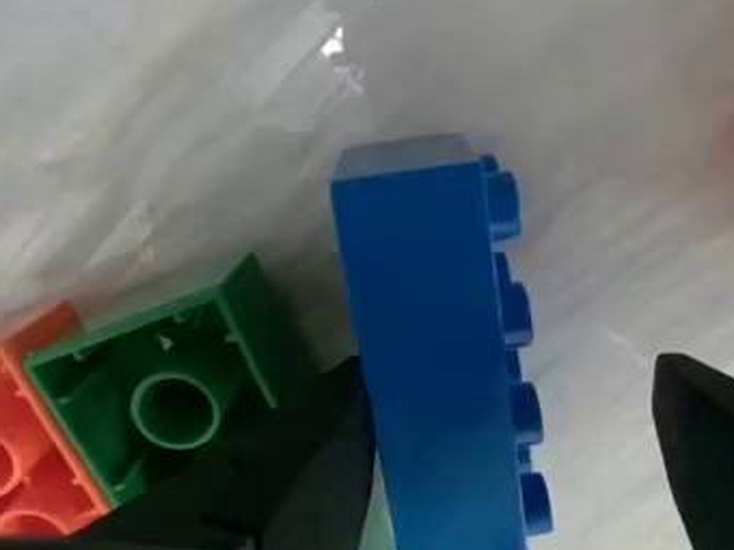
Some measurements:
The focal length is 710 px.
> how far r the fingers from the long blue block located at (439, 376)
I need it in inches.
0.8 inches
